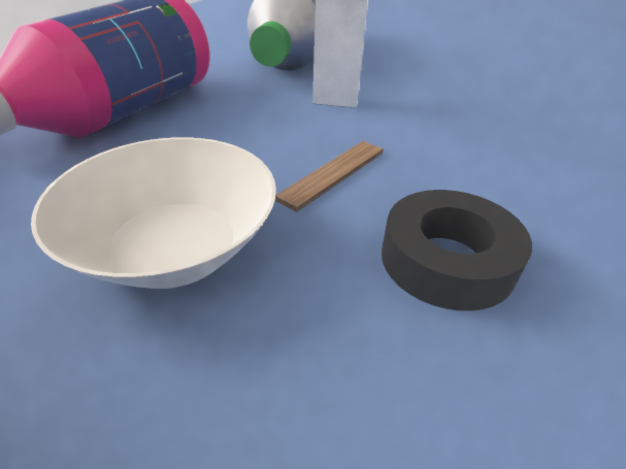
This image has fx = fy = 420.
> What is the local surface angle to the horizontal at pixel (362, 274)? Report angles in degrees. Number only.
0
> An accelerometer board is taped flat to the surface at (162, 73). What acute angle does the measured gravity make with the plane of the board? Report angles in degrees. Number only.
7
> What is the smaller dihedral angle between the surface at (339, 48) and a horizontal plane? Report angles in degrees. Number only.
90
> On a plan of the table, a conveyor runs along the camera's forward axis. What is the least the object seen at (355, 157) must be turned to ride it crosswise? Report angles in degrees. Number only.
50
